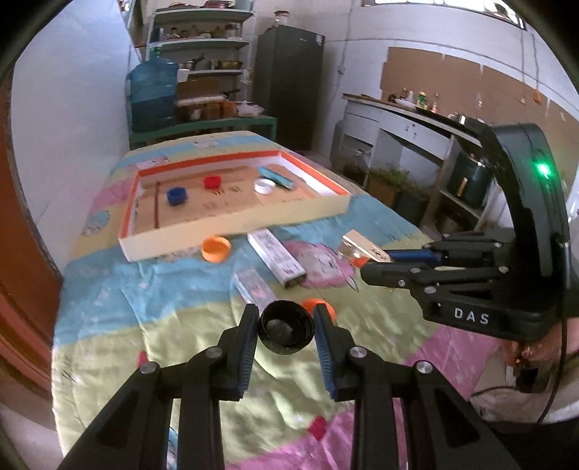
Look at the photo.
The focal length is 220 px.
- the orange cap at (216, 248) est. width: 3.0 centimetres
- the orange cap at (216, 248) distance from viewpoint: 22.3 centimetres
